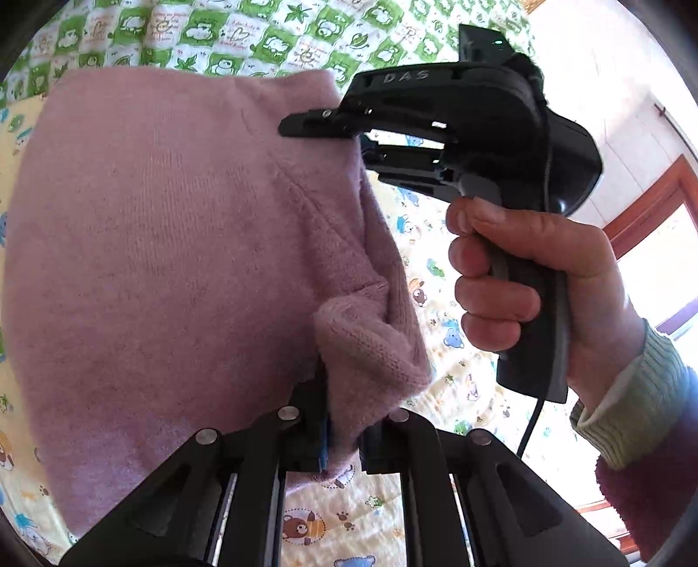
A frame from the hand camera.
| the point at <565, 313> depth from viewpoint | 8.6 cm |
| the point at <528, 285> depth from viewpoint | 9.1 cm |
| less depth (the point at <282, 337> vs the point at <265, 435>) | the point at <265, 435> |
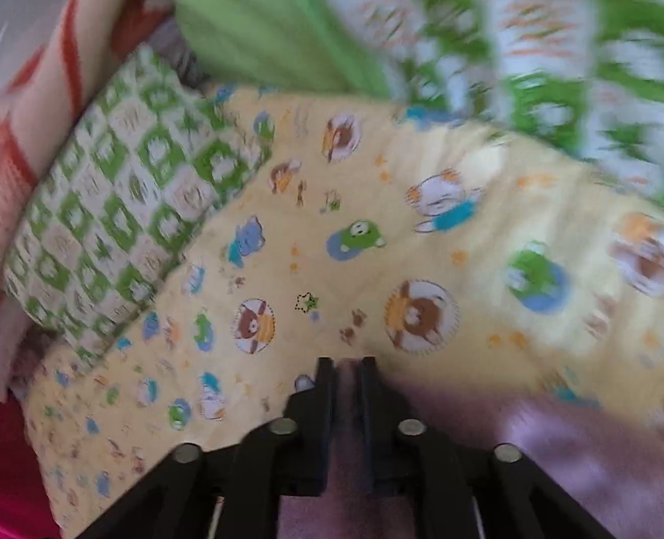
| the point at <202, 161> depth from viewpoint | 24.3 cm |
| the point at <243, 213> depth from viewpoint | 19.7 cm |
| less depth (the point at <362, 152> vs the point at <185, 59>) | the point at <362, 152> |
